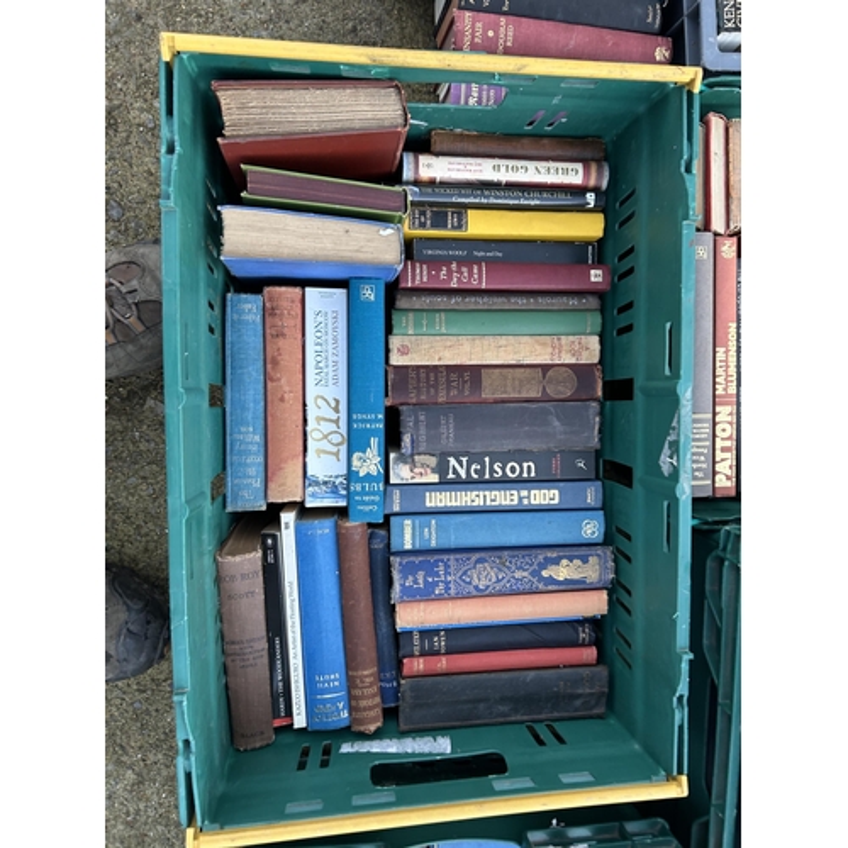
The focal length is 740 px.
The distance between the lens and the spot at (141, 713) is 85 cm.
The z-distance from the camera to the hardcover book at (245, 633) is 68 cm.
The 3D distance between the red book spine at (726, 365) and the brown book spine at (284, 392) comes to 41 cm.
